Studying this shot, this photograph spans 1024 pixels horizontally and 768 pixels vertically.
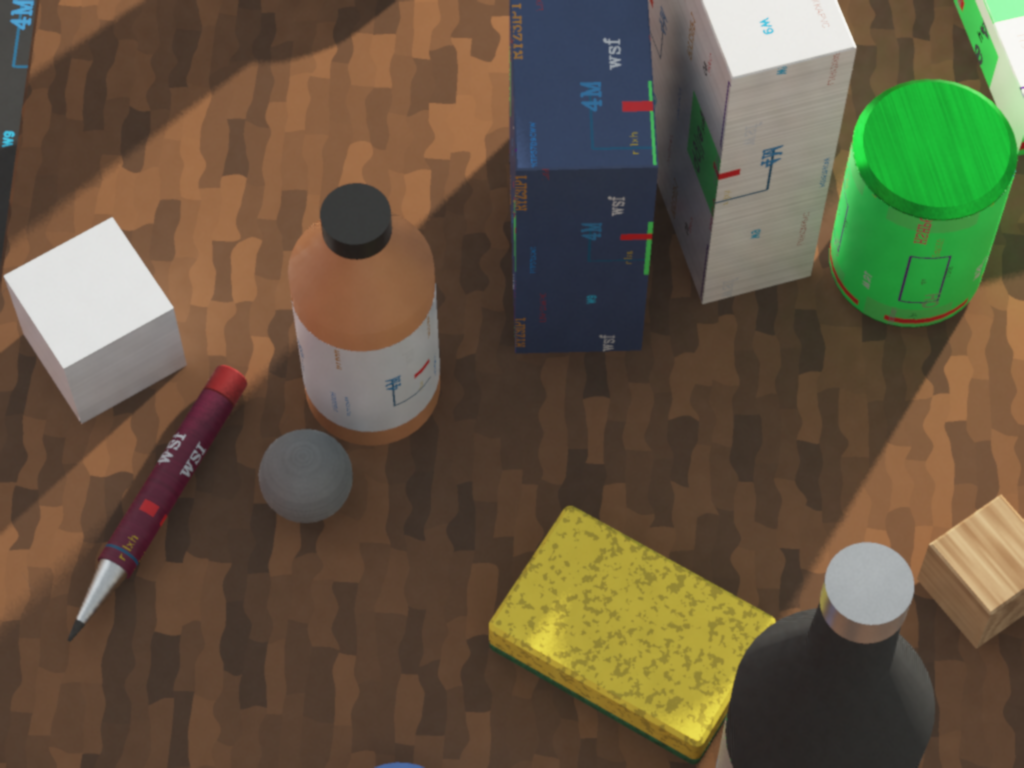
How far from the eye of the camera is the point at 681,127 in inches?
49.19

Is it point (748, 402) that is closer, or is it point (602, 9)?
point (602, 9)

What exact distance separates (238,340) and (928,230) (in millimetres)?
331

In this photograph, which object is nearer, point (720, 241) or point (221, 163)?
point (720, 241)

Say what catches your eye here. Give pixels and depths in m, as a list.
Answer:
- sponge (627,633): 1.201 m
- cube (96,319): 1.238 m

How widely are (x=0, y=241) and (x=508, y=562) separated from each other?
117.0cm

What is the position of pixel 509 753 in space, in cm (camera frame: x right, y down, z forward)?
(-0.1, 16.4, 120.4)

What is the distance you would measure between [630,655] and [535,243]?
18.6 cm

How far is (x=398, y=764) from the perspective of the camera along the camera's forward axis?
1182mm

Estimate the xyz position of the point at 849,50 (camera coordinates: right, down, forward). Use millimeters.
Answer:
(141, -140, 1138)

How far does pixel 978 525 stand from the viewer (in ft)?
3.964

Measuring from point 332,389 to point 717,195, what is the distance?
194mm

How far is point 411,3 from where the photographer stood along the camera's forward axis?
138.5 cm

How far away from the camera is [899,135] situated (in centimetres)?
122.0

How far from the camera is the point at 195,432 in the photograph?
4.124ft

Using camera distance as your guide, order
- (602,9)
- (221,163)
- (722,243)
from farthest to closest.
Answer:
(221,163), (722,243), (602,9)

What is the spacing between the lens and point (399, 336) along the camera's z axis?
46.65 inches

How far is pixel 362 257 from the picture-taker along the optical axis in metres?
1.148
